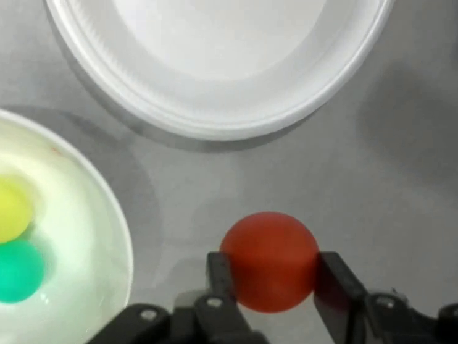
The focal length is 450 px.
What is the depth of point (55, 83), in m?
0.287
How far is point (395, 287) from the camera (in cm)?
41.0
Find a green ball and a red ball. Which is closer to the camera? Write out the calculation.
Green ball: at (10, 266), depth ≈ 27.1 cm
Red ball: at (268, 244), depth ≈ 16.2 cm
Compare the depths: 16.2 < 27.1
Closer to the camera: red ball
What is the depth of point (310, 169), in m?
0.350
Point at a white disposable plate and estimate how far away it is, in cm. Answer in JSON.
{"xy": [222, 68], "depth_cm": 30.4}
